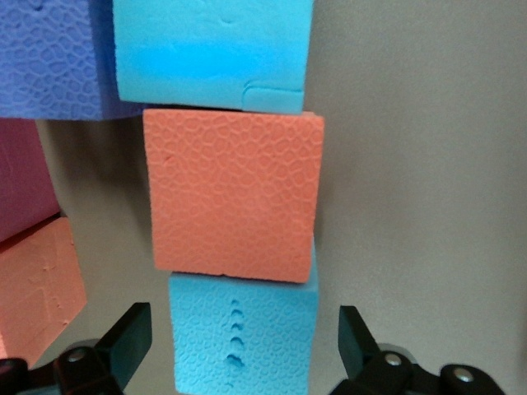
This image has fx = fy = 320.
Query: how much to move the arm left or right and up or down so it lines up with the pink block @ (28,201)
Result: Left 11.1 centimeters; up 6.2 centimeters.
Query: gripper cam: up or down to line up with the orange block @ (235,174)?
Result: Up.
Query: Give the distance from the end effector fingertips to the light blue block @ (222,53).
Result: Approx. 12.7 centimeters.
